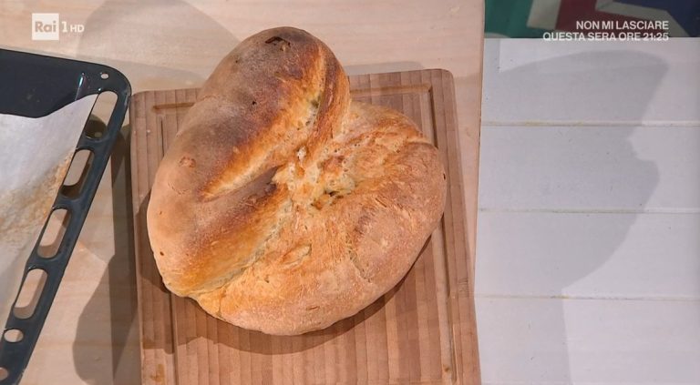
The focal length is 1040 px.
> Before I do anything, I need to know how wide the golden brown crust at [290, 191] is. Round it.
0.29 meters
> Report the depth value at the golden brown crust at [290, 191]. Round it.
1.04 meters
